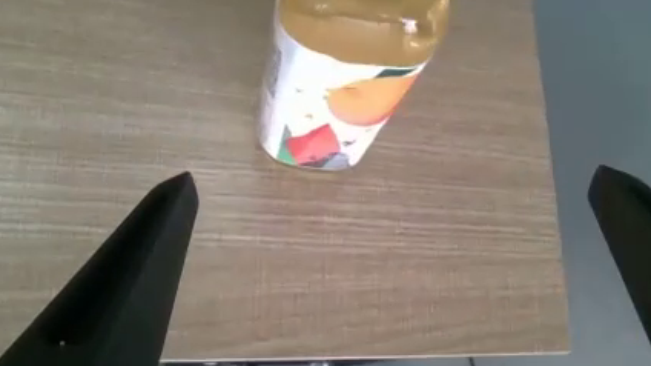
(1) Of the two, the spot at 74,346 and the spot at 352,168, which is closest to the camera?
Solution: spot at 74,346
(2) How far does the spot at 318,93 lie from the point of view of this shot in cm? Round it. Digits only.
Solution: 21
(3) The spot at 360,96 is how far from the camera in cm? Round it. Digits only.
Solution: 20
